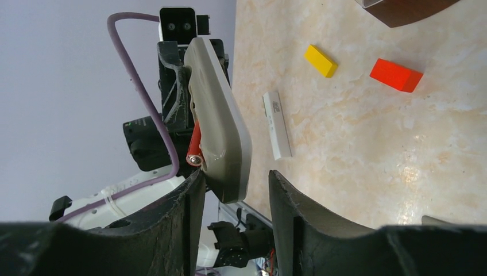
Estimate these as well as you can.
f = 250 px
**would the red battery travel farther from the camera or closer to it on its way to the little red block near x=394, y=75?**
Farther.

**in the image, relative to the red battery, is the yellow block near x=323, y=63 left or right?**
Right.

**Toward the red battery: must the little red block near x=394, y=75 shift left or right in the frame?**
Left.

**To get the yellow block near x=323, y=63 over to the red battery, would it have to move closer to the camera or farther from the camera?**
Closer.

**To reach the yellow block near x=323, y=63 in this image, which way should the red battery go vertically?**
Up.

